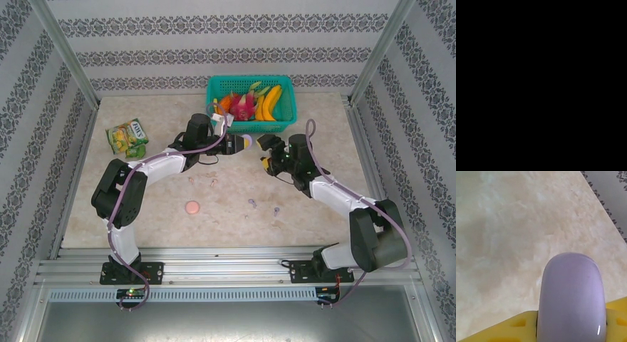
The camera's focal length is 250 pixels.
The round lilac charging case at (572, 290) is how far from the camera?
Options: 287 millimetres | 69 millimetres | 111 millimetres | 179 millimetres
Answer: 69 millimetres
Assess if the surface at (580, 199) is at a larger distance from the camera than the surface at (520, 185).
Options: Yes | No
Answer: Yes
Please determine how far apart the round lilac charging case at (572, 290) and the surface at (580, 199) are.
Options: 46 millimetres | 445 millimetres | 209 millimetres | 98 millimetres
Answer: 445 millimetres
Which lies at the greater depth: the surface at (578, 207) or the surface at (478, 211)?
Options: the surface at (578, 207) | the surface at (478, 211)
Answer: the surface at (578, 207)
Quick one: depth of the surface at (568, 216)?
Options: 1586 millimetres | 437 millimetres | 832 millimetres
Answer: 437 millimetres
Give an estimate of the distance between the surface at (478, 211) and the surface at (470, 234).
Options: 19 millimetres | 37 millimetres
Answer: 37 millimetres
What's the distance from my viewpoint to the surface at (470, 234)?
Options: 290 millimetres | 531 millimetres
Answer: 290 millimetres
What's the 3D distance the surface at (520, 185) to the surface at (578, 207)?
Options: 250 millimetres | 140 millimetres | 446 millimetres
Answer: 140 millimetres
